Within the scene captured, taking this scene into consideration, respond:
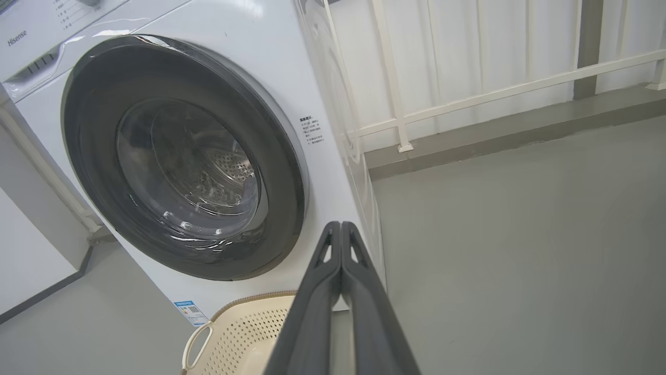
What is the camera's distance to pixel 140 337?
2.492ft

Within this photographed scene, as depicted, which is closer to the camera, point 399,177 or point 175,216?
point 175,216

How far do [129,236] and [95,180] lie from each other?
4.98 inches

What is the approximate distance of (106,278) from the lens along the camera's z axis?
1136 mm

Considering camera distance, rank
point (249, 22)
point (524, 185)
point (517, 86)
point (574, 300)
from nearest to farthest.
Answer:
point (249, 22) → point (574, 300) → point (524, 185) → point (517, 86)

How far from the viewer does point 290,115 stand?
16.32 inches

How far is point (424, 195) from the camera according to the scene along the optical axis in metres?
0.98

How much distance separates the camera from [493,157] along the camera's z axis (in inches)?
42.91

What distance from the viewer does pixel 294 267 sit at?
56.6 cm

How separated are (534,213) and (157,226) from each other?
962mm

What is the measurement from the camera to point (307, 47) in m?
0.37

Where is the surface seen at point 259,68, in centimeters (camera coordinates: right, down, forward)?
(-11.2, -18.0, 38.7)

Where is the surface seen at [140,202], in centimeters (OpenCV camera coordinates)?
(-39.6, 3.5, 51.3)

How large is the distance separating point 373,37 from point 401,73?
19.0 cm

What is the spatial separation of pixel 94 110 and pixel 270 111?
1.016ft

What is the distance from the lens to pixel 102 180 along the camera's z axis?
48.0 cm

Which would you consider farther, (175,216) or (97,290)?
(97,290)

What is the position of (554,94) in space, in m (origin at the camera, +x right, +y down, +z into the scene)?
(1.021, -0.420, 1.130)

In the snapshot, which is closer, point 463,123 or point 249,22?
point 249,22

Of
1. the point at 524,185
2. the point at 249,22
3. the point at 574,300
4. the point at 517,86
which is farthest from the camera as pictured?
the point at 517,86

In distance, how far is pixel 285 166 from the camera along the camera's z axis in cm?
40.1

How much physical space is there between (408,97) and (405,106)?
4.2 cm

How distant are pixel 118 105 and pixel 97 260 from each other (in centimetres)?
142.2
